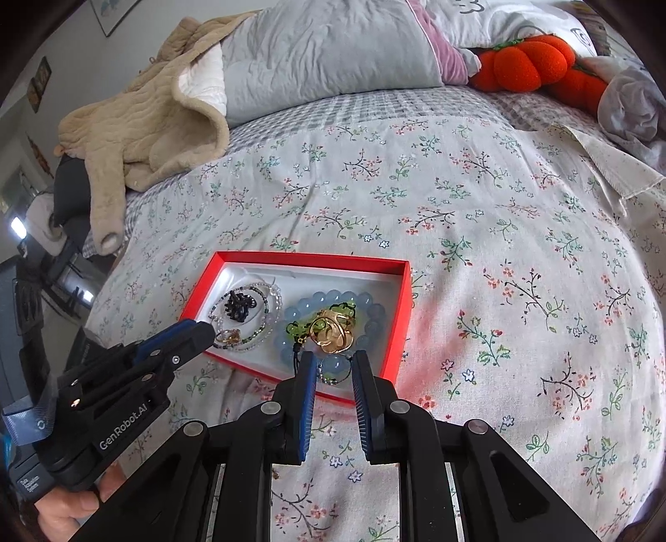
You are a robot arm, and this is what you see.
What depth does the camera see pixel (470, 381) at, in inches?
6.0 inches
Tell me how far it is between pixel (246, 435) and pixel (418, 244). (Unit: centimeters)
21.0 centimeters
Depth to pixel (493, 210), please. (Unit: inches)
8.8 inches
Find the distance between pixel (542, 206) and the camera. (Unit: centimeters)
21.4 centimeters
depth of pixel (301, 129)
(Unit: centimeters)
38.5 centimeters
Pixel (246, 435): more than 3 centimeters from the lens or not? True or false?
true
